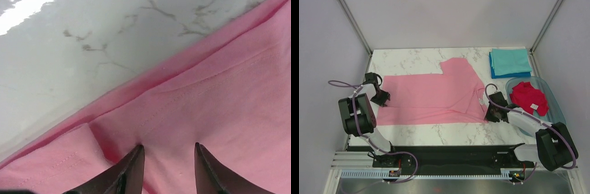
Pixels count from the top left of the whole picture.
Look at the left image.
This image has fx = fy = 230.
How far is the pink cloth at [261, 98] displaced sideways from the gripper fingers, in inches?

right: 2.3 inches

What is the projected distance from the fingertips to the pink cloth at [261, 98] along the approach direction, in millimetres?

23 millimetres

